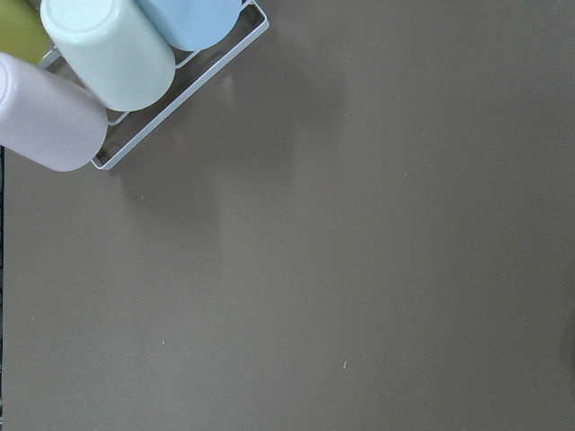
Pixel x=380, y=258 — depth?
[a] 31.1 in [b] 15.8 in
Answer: b
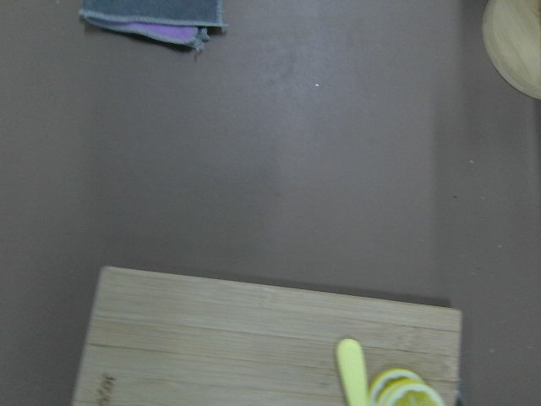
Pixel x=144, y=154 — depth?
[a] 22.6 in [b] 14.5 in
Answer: b
